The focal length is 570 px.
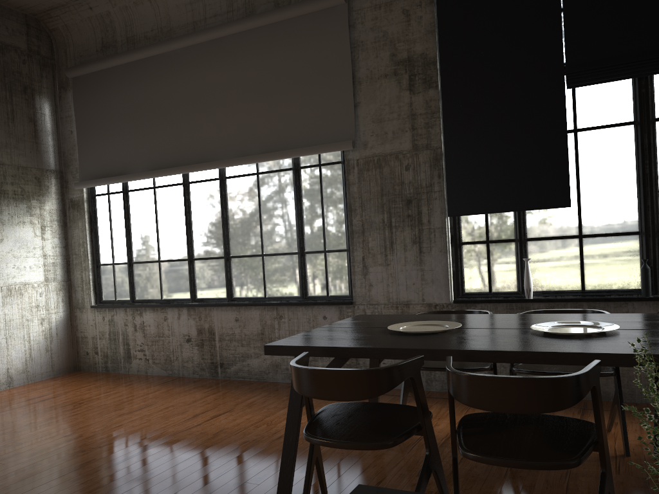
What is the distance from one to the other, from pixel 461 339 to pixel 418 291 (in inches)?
107

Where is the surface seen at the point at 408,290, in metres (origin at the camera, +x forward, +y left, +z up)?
(6.31, -0.87, -0.28)

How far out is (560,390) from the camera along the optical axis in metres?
2.53

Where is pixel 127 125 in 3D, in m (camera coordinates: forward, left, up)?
(7.98, 2.83, 1.95)

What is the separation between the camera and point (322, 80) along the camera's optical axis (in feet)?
21.7

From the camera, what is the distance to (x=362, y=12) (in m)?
6.39

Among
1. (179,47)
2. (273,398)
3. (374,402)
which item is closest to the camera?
(374,402)

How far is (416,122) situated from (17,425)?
525 centimetres

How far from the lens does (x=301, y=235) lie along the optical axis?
6970 millimetres

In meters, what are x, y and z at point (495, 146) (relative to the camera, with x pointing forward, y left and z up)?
(5.84, -1.70, 1.21)

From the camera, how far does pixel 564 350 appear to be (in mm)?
3025

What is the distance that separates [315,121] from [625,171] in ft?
10.9

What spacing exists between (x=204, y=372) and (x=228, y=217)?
6.86 ft

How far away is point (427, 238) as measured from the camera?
619 centimetres

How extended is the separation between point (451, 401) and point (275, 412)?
306 cm

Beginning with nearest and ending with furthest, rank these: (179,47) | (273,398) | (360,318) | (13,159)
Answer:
(360,318)
(273,398)
(179,47)
(13,159)

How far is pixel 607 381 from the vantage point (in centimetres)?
547

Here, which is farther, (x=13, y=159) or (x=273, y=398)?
(x=13, y=159)

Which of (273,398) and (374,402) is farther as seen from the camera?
(273,398)

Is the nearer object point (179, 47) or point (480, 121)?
point (480, 121)

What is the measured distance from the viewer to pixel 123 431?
545cm

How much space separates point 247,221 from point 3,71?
4049 millimetres

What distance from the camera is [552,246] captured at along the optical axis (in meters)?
5.73
